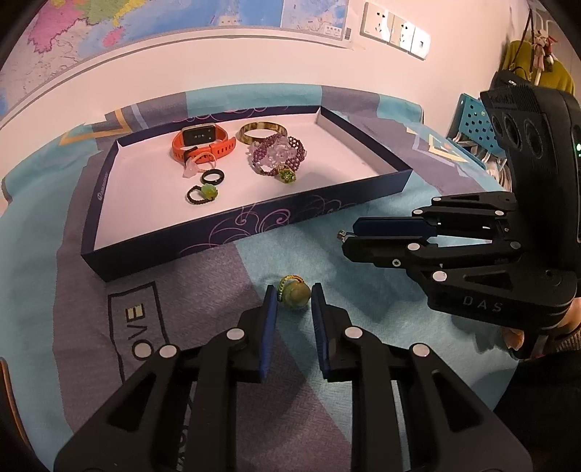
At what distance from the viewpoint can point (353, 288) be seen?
0.144m

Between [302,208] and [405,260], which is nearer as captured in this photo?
[405,260]

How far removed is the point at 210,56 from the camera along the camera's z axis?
25.3 cm

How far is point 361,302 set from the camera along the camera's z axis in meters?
0.138

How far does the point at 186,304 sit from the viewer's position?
12.1 centimetres

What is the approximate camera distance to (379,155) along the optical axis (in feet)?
0.787

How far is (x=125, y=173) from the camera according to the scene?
0.625 ft

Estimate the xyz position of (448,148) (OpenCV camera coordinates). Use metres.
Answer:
(0.344, -0.189, 0.379)

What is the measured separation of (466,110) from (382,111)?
0.504 m

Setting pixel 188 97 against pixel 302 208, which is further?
pixel 188 97

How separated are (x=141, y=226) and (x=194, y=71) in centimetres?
28.0

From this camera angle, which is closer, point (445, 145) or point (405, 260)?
point (405, 260)

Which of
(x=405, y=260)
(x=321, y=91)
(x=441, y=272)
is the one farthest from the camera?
(x=321, y=91)

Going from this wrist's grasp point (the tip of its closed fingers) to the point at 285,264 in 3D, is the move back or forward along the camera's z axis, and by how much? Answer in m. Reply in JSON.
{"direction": "forward", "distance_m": 0.019}

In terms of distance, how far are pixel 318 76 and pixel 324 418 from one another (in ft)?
1.618

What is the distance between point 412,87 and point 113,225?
2.326ft

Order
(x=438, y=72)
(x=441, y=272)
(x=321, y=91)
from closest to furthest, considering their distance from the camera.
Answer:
(x=441, y=272), (x=321, y=91), (x=438, y=72)

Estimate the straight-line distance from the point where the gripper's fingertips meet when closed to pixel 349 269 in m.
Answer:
0.048

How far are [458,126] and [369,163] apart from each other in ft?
2.571

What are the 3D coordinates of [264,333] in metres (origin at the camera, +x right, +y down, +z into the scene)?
(-0.011, 0.039, 0.081)

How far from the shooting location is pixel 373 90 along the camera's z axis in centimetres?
43.1

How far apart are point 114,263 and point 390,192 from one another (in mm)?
248

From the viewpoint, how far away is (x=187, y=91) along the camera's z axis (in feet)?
0.903

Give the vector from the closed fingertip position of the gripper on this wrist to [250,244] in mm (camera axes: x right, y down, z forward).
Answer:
(-29, -27, 26)

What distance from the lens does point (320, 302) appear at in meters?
0.101

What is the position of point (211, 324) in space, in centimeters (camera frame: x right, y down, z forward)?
(-4.7, 5.2, 11.6)

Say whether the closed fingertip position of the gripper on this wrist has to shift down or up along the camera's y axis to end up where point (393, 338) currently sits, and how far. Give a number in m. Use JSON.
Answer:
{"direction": "down", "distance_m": 0.032}
